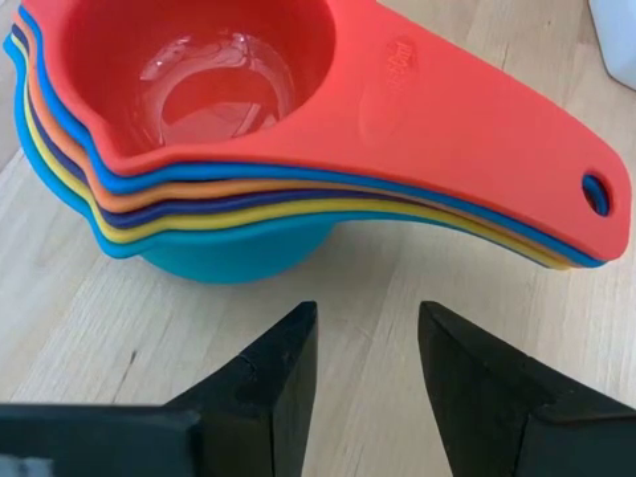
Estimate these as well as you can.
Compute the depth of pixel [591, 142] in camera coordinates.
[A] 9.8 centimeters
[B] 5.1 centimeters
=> A
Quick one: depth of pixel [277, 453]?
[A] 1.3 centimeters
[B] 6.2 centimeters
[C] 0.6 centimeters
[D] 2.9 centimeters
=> B
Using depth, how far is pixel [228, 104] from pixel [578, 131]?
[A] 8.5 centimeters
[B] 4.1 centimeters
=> A
